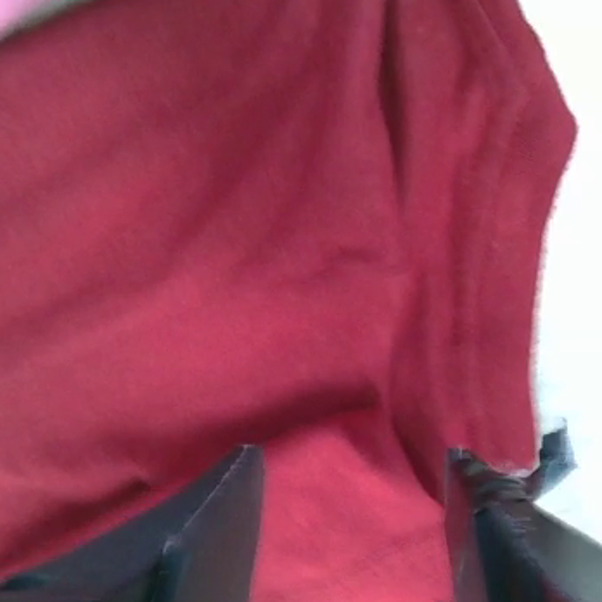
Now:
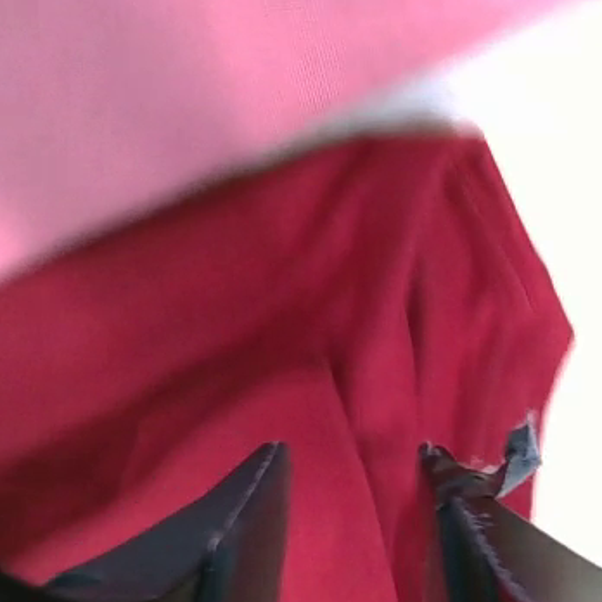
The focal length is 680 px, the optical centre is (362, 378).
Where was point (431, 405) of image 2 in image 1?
[418, 209]
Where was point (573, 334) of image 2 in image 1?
[575, 127]
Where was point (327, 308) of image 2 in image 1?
[297, 92]
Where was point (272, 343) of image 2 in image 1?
[242, 133]
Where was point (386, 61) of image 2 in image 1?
out of view
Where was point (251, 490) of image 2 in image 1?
on the gripper
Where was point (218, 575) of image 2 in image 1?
on the gripper
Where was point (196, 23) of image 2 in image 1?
out of view
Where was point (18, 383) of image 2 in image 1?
out of view
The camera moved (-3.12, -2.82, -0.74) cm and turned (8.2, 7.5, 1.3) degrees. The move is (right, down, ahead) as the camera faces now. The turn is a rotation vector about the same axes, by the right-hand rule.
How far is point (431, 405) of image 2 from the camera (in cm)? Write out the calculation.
Same point in image 1: (418, 209)
Lens distortion: small
Corrected for the turn = (418, 209) rotated by (-8.2, -7.5, -1.3) degrees = (326, 310)
Parallax in x = 326 − 431 = -105 px
Pixels from centre = 326 − 362 = -36 px
Depth = (focal length × move right − pixels from centre × move ahead) / parallax = (680 × (-3.12) − (-36) × (-0.74)) / (-105) = (-2121.6 − 26.64) / (-105) = -2148.24 / (-105) = 20.5 cm
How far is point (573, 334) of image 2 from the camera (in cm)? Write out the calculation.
Same point in image 1: (575, 127)
Lens distortion: small
Corrected for the turn = (575, 127) rotated by (-8.2, -7.5, -1.3) degrees = (470, 235)
Parallax in x = 470 − 573 = -103 px
Pixels from centre = 470 − 362 = 108 px
Depth = (focal length × move right − pixels from centre × move ahead) / parallax = (680 × (-3.12) − 108 × (-0.74)) / (-103) = (-2121.6 − (-79.92)) / (-103) = -2041.68 / (-103) = 19.8 cm
